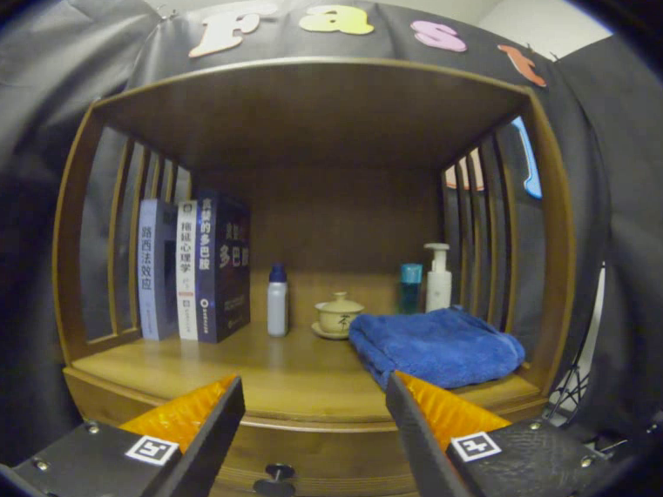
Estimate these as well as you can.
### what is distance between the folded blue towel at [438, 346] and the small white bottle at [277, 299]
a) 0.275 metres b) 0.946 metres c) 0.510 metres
a

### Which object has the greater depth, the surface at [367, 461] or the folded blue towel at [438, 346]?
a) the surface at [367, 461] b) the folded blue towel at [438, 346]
b

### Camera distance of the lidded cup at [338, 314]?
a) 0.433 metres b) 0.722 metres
a

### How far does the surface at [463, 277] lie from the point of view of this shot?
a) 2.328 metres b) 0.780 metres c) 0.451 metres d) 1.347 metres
c

